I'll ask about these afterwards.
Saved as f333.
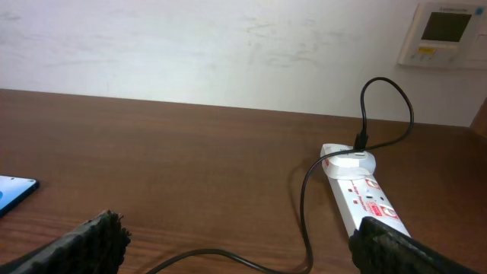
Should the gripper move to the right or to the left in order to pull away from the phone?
right

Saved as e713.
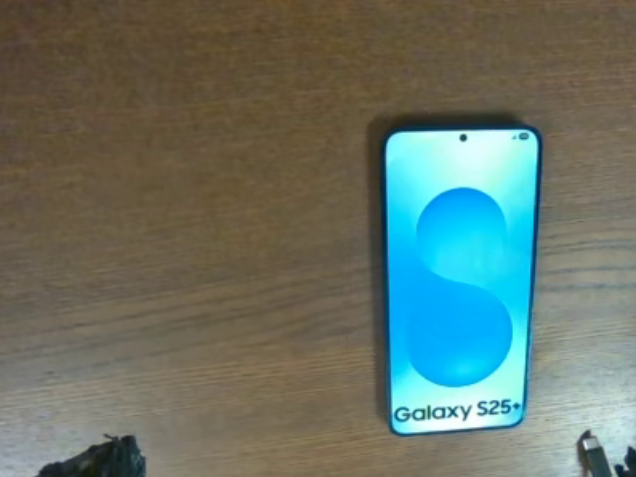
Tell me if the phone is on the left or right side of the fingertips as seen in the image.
right

